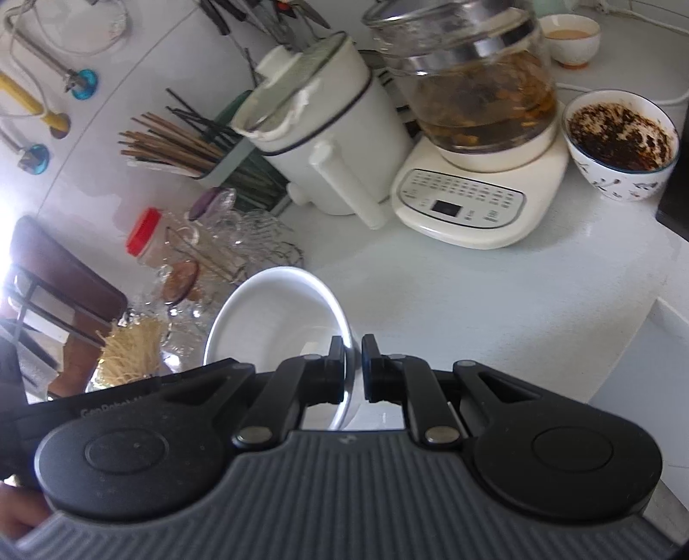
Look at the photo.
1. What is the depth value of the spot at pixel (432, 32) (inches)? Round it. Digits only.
7
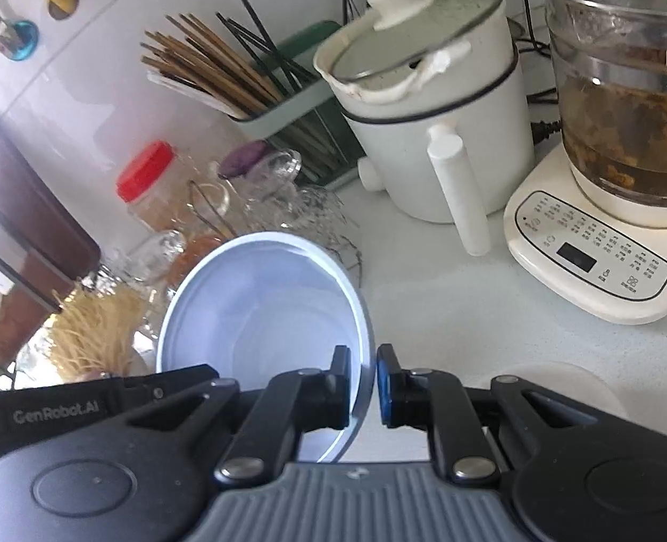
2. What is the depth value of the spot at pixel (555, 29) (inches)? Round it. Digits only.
8
